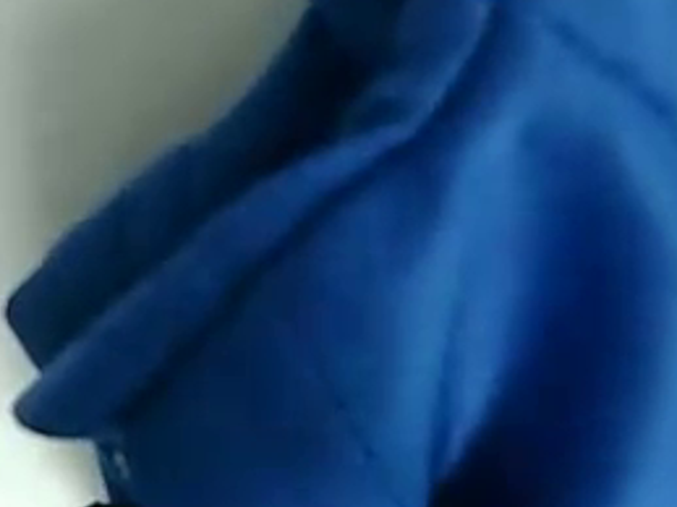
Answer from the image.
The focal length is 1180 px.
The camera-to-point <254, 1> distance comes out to 3.4 in.
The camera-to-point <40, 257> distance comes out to 3.8 in.
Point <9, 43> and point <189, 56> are 0.5 in apart.
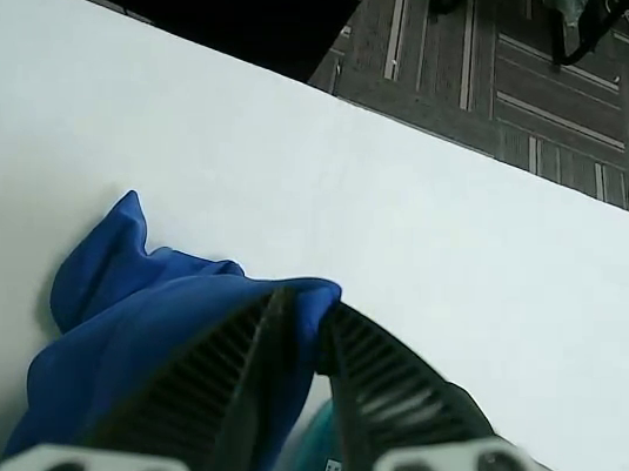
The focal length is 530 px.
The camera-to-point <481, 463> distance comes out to 3.0 in.
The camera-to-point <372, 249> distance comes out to 15.4 in.
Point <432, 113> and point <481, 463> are 54.9 in apart.
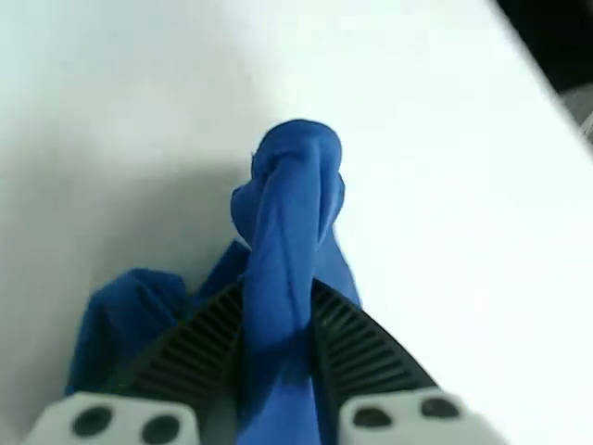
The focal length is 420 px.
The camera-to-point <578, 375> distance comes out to 12.2 in.
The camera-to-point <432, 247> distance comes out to 11.1 in.
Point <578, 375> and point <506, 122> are 7.6 in apart.
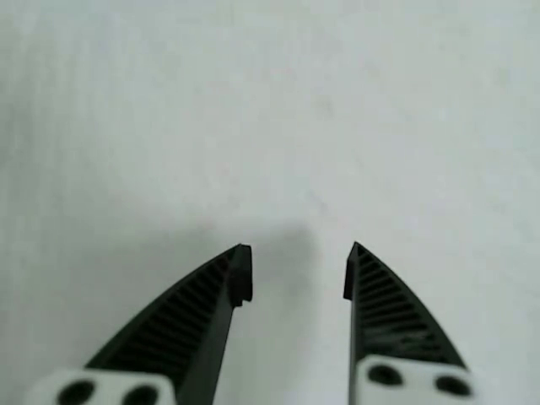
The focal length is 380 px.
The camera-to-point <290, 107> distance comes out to 6.8 in.
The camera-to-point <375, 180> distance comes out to 6.9 in.
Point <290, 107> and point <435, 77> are 2.8 in apart.
